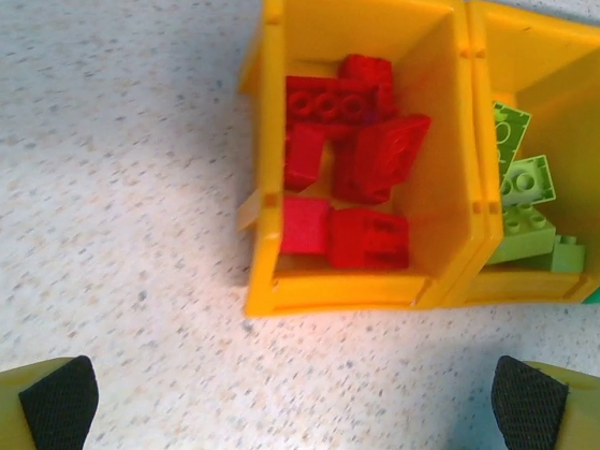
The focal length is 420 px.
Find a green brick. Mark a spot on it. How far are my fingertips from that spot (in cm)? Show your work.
Where the fingertips would meet: at (294, 381), depth ≈ 9.3 cm
Green brick: at (528, 231), depth ≈ 26.0 cm
Ahead = object depth − fingertip depth = 26.0 − 9.3 = 16.7 cm
Right of the fingertips ≈ 14.9 cm
Down from the fingertips ≈ -3.2 cm
Total distance = √(ahead² + right² + down²) = √(16.7² + 14.9² + (-3.2)²) = 22.6 cm
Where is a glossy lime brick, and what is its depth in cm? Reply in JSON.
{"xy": [511, 121], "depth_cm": 25.6}
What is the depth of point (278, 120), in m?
0.196
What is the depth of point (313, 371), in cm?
26.3
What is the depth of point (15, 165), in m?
0.230
